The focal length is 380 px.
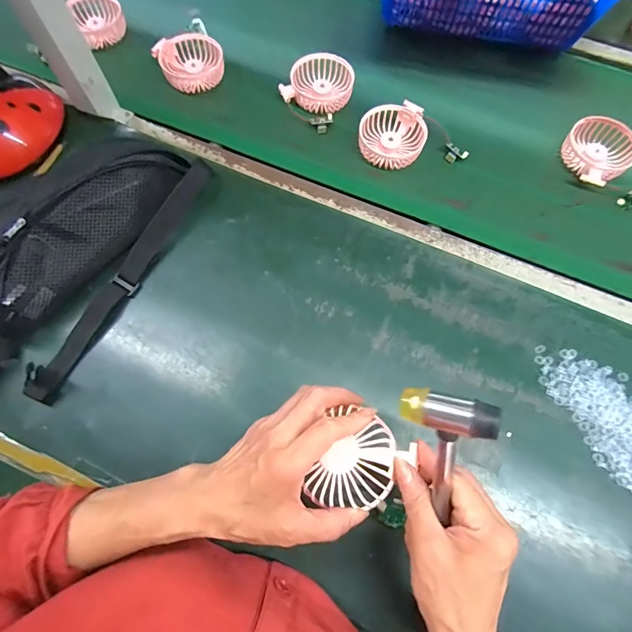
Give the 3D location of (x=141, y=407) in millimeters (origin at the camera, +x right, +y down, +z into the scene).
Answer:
(-185, 97, 404)

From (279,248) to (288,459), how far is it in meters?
0.28

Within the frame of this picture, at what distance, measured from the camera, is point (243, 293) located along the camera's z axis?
0.44 meters

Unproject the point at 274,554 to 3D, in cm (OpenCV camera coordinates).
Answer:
(-3.8, 22.0, 35.0)

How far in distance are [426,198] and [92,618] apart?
55.1cm

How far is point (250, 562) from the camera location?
0.33 m

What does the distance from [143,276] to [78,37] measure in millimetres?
281

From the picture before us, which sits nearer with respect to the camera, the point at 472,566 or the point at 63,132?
the point at 472,566

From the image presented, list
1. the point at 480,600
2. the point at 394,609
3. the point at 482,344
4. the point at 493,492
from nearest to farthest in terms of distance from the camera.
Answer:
the point at 480,600 < the point at 394,609 < the point at 493,492 < the point at 482,344

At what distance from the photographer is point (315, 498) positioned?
300 mm

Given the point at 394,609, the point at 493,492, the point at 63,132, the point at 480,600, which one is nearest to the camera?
the point at 480,600

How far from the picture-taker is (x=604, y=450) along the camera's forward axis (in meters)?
0.39

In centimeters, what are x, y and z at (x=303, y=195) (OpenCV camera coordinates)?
(-1.6, -15.8, 49.7)

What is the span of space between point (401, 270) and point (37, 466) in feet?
1.45

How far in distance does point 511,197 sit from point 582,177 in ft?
0.30

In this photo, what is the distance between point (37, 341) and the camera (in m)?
0.42

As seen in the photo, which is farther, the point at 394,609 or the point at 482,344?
the point at 482,344

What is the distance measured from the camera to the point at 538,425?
0.40 metres

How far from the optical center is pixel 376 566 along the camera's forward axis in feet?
1.17

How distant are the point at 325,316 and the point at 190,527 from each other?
9.62 inches

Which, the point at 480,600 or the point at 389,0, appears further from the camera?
the point at 389,0

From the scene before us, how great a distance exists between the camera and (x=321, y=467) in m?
0.31

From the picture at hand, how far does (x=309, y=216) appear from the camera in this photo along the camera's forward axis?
48.5cm
